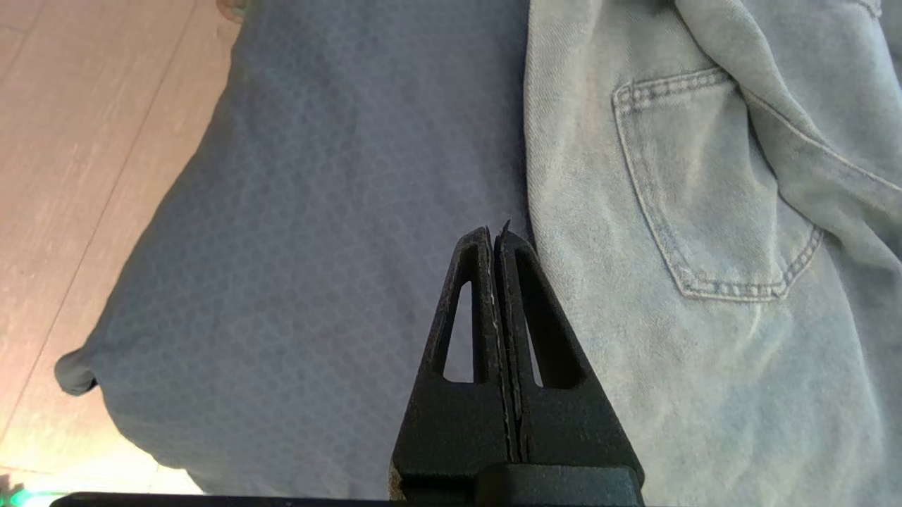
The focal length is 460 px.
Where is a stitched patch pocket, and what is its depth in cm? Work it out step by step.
Location: (737, 241)
Edge pixels: (659, 79), (770, 300)
Apparent span = √((770 - 659)² + (300 - 79)²) = 247 px
True span ≈ 15.5 cm
Depth = focal length · true span / apparent span = 460 · 15.5 / 247 = 28.9 cm
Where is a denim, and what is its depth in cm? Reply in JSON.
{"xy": [712, 120], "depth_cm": 27.7}
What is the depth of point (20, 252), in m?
0.710
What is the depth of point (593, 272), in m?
0.259
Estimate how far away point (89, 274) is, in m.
0.732
